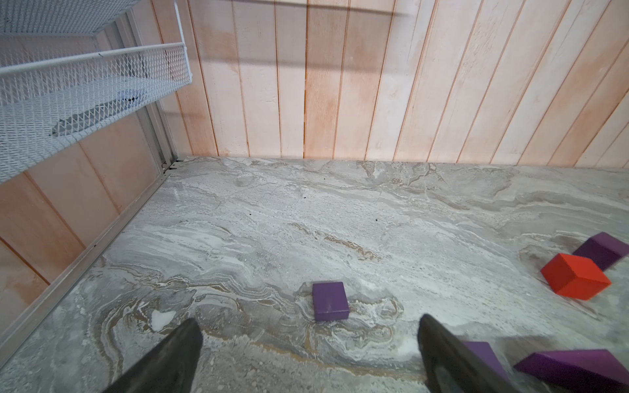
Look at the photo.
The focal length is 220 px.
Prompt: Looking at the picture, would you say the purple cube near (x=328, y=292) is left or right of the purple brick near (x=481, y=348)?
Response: left

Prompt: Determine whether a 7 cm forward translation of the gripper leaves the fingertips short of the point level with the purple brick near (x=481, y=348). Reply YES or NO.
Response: NO

